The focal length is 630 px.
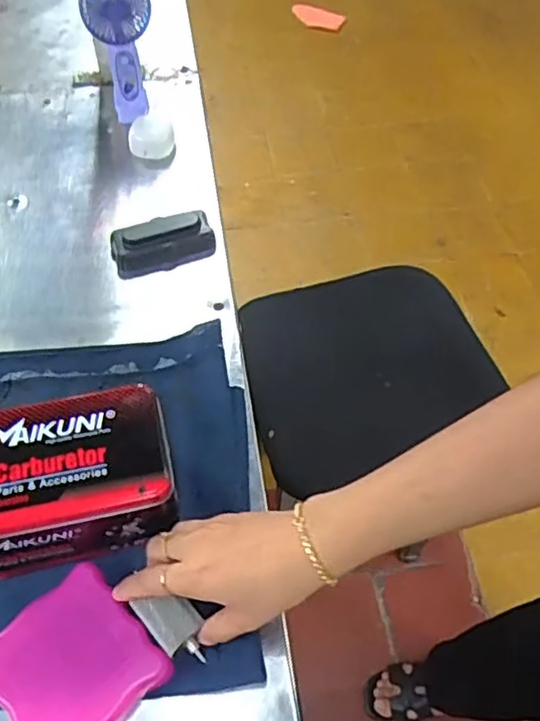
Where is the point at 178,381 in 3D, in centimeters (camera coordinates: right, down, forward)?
(-8.3, 1.9, 56.5)

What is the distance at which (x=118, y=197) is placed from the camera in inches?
29.39

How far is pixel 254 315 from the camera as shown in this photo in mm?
917

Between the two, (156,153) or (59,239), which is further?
(156,153)

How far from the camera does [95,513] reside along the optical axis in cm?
41.5

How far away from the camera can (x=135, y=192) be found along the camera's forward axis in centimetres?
75.5

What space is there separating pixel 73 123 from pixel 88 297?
0.940ft

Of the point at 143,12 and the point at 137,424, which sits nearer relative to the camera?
the point at 137,424

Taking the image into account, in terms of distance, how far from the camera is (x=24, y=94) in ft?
2.769

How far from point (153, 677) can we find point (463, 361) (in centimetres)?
65.5

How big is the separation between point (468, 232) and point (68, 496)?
1.613 meters

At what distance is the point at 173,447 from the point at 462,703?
756 mm

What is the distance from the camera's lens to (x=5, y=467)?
42.6cm

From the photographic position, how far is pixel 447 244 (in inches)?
69.99

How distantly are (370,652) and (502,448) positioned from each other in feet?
3.129

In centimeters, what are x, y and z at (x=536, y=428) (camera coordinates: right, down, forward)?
(15.3, 4.0, 37.4)

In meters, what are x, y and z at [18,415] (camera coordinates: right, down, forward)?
(-0.185, 0.041, 0.451)

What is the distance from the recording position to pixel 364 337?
3.018 feet

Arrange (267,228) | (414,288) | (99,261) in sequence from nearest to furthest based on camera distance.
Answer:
(99,261) < (414,288) < (267,228)

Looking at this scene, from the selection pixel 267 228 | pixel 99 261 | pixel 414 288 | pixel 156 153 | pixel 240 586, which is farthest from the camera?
pixel 267 228

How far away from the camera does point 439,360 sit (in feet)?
3.020

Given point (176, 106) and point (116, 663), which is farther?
point (176, 106)

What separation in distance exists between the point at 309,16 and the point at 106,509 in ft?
7.424
